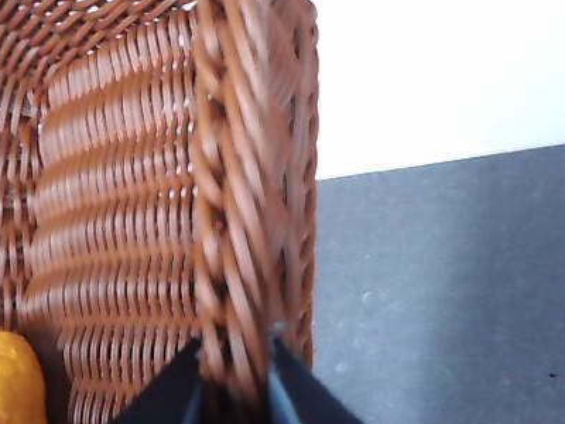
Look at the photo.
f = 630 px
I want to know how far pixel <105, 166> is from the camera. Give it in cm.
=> 22.6 cm
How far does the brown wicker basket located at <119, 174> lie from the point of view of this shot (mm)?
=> 220 mm
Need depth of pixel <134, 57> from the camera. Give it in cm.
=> 23.3 cm
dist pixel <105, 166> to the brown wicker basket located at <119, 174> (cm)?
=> 1.0 cm
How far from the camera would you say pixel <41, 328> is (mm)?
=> 221 mm
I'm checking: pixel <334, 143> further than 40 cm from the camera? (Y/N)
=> Y
